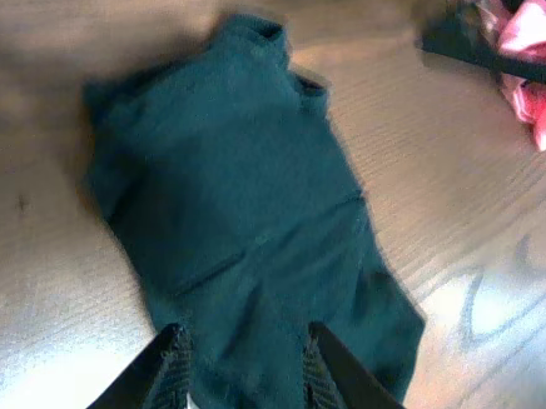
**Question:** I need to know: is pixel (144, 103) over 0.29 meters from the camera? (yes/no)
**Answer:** no

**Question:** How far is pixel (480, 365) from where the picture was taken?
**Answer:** The estimated depth of pixel (480, 365) from the camera is 0.311 meters.

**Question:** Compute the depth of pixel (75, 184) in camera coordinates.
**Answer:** In this image, the depth of pixel (75, 184) is roughly 0.179 meters.

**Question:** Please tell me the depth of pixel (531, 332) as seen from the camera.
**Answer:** From the viewpoint of this photo, pixel (531, 332) is 0.351 meters away.

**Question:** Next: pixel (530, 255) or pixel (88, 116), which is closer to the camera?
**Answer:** Comparing pixel (530, 255) with pixel (88, 116), the nearer to the camera is pixel (88, 116).

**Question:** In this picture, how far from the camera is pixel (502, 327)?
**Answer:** From the lens, pixel (502, 327) is about 0.332 meters away.

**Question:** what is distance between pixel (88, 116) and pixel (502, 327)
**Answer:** Pixel (88, 116) and pixel (502, 327) sit about 0.333 meters from each other.

